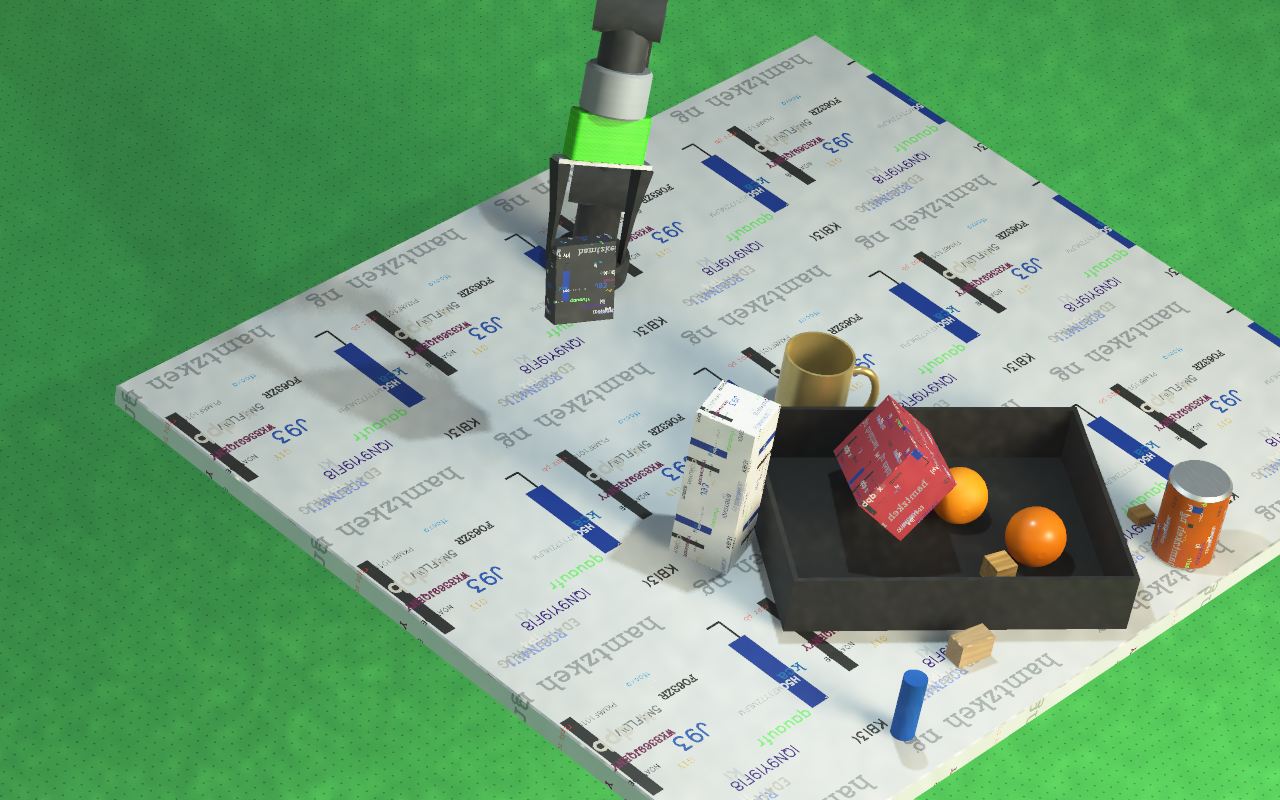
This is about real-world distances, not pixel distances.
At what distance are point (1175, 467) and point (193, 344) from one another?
1704mm

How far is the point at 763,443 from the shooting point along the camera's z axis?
5205 mm

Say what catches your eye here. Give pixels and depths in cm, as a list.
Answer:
- can (1191,514): 535.3 cm
- block (970,645): 520.6 cm

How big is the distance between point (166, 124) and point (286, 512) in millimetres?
1777

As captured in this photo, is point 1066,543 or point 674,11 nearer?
point 1066,543

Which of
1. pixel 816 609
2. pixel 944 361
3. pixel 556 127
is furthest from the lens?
pixel 556 127

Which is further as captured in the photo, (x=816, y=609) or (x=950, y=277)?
(x=950, y=277)

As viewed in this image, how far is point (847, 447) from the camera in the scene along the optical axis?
17.694 feet

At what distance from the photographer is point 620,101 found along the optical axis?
5.164 m

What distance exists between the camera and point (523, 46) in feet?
23.674

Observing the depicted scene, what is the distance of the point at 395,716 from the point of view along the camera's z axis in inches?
237.04

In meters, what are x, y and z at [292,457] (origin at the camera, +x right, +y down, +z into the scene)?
(-0.394, 0.065, 5.335)

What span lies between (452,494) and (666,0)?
2.043 feet

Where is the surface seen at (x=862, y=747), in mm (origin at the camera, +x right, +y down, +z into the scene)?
(241, 376, 5098)

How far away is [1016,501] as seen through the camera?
545.6cm

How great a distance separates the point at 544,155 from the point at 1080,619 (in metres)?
1.927

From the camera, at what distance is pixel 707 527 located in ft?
17.259

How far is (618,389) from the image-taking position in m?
5.515
